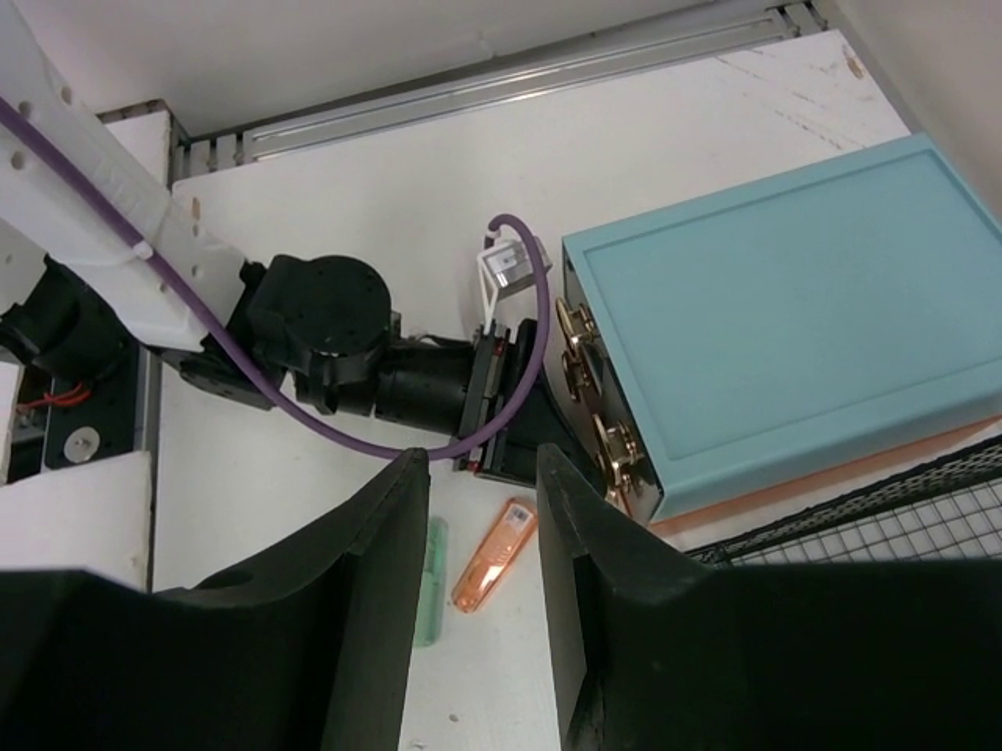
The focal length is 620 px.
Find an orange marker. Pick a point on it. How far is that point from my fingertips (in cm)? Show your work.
Where the fingertips would meet: pixel (482, 460), depth ≈ 14.9 cm
Orange marker: pixel (517, 523), depth ≈ 43.1 cm
Ahead = object depth - fingertip depth = 43.1 - 14.9 = 28.2 cm
Right of the fingertips ≈ 1.4 cm
Down from the fingertips ≈ 8.0 cm
Distance = √(ahead² + right² + down²) = √(28.2² + 1.4² + 8.0²) = 29.3 cm
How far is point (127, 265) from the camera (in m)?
0.296
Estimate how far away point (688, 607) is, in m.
0.038
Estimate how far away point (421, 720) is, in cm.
39.5
